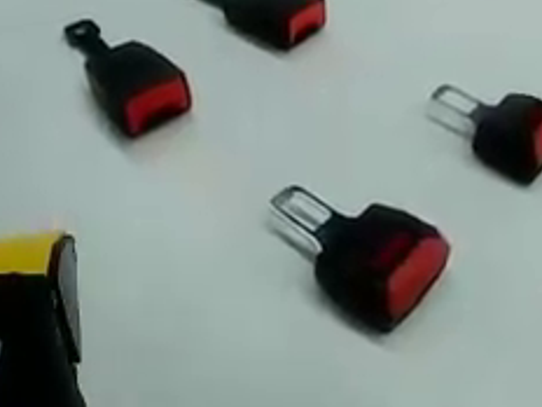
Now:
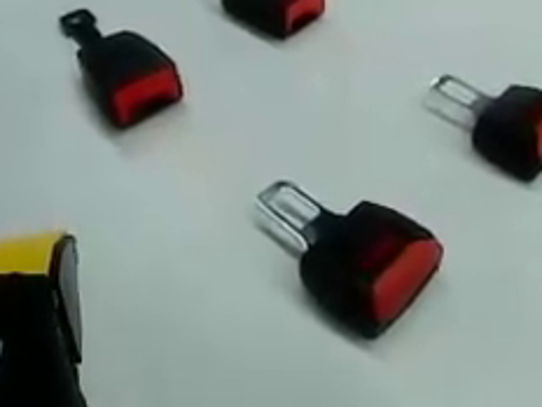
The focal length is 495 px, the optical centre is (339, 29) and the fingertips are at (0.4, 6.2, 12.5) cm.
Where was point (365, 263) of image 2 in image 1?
[378, 262]
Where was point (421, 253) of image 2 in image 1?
[431, 252]
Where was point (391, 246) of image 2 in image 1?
[402, 246]
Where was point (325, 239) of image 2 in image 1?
[338, 241]
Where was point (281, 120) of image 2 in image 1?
[288, 128]
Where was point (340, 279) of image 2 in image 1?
[355, 278]
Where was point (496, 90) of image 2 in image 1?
[494, 99]
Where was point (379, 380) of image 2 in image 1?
[384, 379]
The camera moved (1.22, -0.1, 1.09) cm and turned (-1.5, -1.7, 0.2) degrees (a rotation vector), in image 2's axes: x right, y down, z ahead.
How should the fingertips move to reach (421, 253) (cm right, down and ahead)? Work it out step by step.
In image 1: (431, 252)
Lens distortion: significant, but it mostly cancels in the depth
Corrected for the turn = (431, 252) rotated by (1.5, 1.7, -0.2) degrees = (446, 238)
Parallax in x = 446 - 421 = 25 px
Pixels from centre = 446 - 339 = 107 px
Depth = (focal length · move right - pixels from centre · move ahead) / parallax = (495 · 1.22 - 107 · 1.09) / 25 = (603.9 - 116.63) / 25 = 487.27 / 25 = 19.5 cm
Right of the camera ≈ 3.5 cm
Down from the camera ≈ 9.6 cm
From the fingertips = (right, down, depth) - fingertips = (3.5, 9.6, 19.5) - (0.4, 6.2, 12.5) = (3.1, 3.4, 7.0) cm
Between the fingers? no
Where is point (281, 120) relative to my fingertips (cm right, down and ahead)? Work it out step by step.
In image 1: (288, 128)
Lens distortion: small
Corrected for the turn = (288, 128) rotated by (1.5, 1.7, -0.2) degrees = (303, 115)
Parallax in x = 303 - 281 = 22 px
Pixels from centre = 303 - 339 = -36 px
Depth = (focal length · move right - pixels from centre · move ahead) / parallax = (495 · 1.22 - (-36) · 1.09) / 22 = (603.9 - (-39.24)) / 22 = 643.14 / 22 = 29.2 cm
Right of the camera = (x - centre x) · depth / focal length = (281 - 339) · 29.2 / 495 = -3.4 cm
Down from the camera = (y - centre y) · depth / focal length = (120 - 29) · 29.2 / 495 = 5.4 cm
From the fingertips = (right, down, depth) - fingertips = (-3.4, 5.4, 29.2) - (0.4, 6.2, 12.5) = (-3.8, -0.8, 16.7) cm
Between the fingers? no
